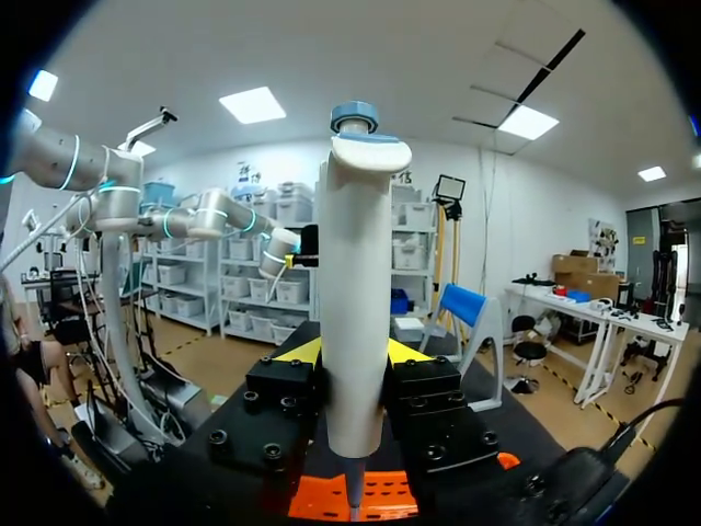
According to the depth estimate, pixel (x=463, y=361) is 0.39m from the camera.
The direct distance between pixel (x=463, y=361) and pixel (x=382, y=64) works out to 2.03m.
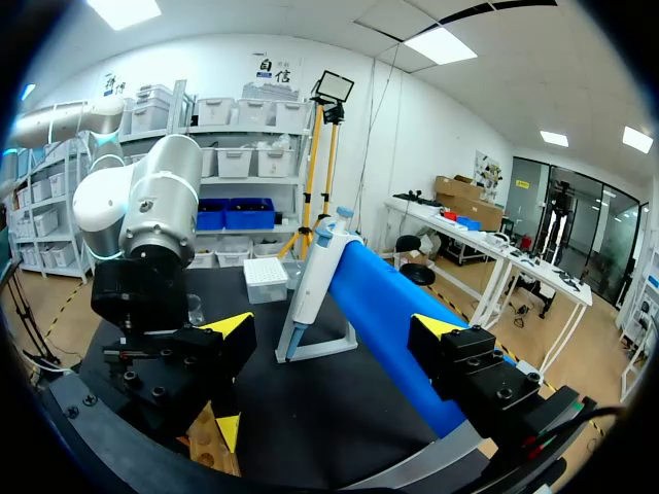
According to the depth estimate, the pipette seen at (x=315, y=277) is 0.23m from the camera.
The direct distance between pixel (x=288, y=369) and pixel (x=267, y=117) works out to 1.80m.
